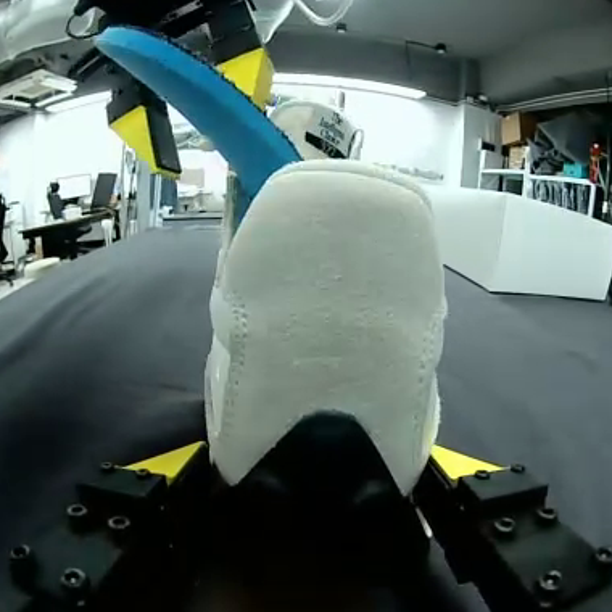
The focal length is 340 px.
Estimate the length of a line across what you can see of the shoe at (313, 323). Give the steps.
Actual size ≈ 5.5 cm
Opposite edges: (211, 318), (443, 331)
Size in pixels = √((443 − 211)² + (331 − 318)²) = 232 px
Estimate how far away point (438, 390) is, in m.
0.201
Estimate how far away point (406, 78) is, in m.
3.874
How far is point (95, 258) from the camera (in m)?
0.501
